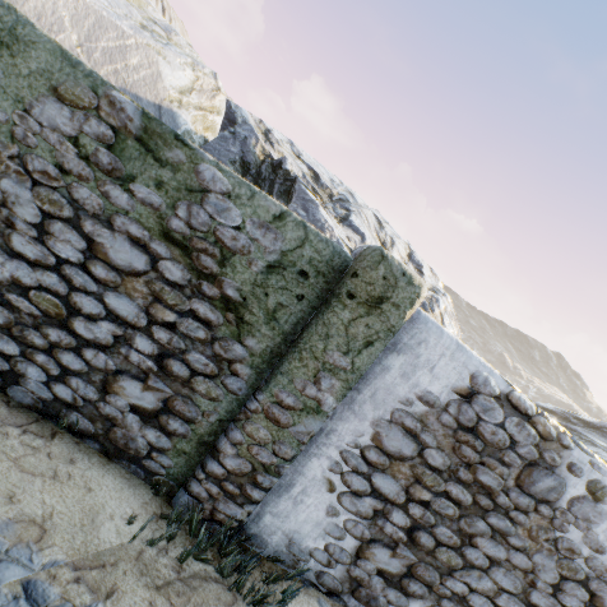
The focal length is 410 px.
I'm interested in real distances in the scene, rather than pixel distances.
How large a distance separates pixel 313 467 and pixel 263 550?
1085 mm

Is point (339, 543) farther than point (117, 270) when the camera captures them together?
Yes

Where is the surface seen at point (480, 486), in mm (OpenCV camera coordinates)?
(1827, 1906, 4164)

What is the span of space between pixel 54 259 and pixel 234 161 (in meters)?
3.82

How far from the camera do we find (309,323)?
3.79 meters

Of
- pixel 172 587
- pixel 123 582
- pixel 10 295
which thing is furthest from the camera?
pixel 10 295

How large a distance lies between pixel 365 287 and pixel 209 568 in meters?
2.91

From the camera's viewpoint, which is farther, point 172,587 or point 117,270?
point 117,270

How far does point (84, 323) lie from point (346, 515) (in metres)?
3.24

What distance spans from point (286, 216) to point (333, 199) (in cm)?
1035

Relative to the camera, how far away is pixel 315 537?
4.12m

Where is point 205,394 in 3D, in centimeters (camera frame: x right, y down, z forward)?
(-95, 89, 387)

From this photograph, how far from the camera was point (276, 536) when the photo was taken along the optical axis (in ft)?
13.4

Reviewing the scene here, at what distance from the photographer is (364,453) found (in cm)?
404

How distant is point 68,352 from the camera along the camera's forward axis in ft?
12.4

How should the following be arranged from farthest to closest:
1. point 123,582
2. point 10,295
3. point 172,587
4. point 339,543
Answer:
point 339,543, point 10,295, point 172,587, point 123,582

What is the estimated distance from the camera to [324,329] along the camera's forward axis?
3711mm

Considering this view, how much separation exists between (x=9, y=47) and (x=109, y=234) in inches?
64.5

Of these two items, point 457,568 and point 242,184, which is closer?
point 242,184

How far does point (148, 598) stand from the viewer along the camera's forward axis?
288 centimetres

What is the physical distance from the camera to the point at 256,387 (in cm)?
390

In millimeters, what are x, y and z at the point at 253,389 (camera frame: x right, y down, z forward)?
(-492, 847, 3903)

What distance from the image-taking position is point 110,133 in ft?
11.7
